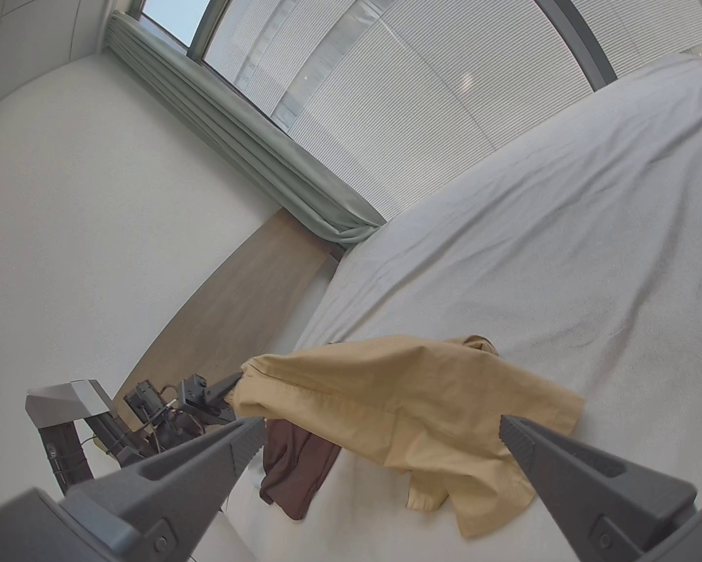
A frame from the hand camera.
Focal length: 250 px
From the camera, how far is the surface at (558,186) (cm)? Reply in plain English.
The distance between the camera and the surface at (558,186) comes out to 43.7 cm.
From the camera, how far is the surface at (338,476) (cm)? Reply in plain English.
The distance between the camera and the surface at (338,476) comes out to 39.4 cm.
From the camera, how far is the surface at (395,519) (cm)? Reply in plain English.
The distance between the camera and the surface at (395,519) comes out to 25.5 cm.
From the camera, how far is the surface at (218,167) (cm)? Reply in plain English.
The distance between the camera and the surface at (218,167) comes out to 135.3 cm.
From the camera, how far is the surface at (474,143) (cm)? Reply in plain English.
The distance between the camera and the surface at (474,143) comes out to 104.6 cm.
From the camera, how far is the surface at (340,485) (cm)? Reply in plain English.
The distance between the camera and the surface at (340,485) comes out to 37.1 cm.
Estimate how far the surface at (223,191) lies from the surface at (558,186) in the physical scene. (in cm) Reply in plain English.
The straight-line distance between the surface at (558,186) and the surface at (223,191) is 150.0 cm.
